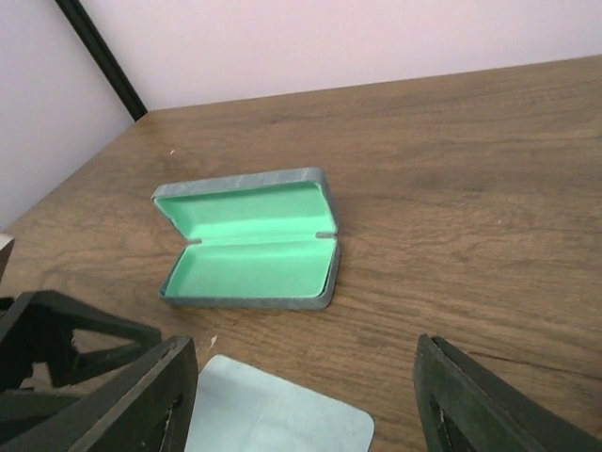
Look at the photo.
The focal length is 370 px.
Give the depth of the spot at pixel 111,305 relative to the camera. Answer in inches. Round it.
approximately 14 in
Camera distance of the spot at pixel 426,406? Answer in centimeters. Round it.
approximately 9 cm
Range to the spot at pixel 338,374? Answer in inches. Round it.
approximately 10 in
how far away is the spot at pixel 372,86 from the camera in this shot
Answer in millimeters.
approximately 550 mm
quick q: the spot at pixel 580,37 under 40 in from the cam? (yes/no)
yes
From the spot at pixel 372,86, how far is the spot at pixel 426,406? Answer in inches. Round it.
approximately 21 in
